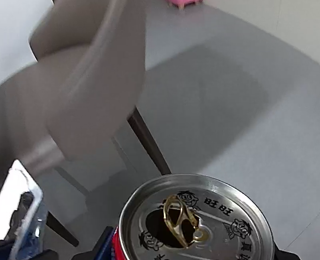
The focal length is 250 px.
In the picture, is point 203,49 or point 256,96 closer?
point 256,96

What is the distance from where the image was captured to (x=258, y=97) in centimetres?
106.5

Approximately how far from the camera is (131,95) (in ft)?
1.64

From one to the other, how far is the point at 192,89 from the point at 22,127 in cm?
81.2

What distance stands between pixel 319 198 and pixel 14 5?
1.68m

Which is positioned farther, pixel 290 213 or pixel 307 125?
pixel 307 125

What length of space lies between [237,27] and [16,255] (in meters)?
1.71

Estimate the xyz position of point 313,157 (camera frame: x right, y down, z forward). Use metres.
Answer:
(0.603, 0.090, 0.827)

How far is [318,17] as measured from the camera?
3.423ft

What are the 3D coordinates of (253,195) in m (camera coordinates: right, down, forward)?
(0.322, 0.220, 0.776)

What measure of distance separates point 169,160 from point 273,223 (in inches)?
17.46

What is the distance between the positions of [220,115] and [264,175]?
1.081ft

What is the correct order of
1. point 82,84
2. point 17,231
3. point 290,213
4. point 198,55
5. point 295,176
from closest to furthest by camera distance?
point 17,231
point 82,84
point 290,213
point 295,176
point 198,55

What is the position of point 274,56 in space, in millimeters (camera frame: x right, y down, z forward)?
(640, -445, 1261)

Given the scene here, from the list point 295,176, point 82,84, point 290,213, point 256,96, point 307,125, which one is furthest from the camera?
point 256,96

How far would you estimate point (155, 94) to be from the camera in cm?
116.8

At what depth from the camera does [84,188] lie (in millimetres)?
901

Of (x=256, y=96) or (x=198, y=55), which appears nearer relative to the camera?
(x=256, y=96)

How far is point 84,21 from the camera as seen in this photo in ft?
2.17

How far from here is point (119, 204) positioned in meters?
0.83

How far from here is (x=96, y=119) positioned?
1.511 feet

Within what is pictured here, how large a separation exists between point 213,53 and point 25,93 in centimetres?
103.6

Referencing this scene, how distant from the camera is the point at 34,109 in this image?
0.56 m
